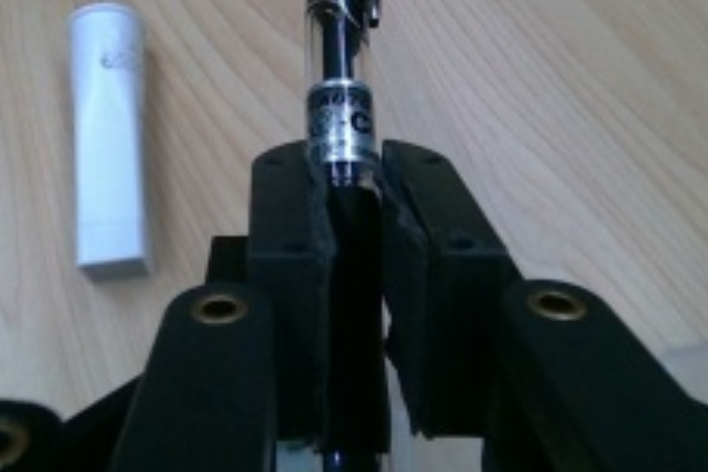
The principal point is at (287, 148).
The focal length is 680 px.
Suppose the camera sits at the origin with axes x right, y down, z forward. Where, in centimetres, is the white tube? [-5.2, -0.2, 20.3]
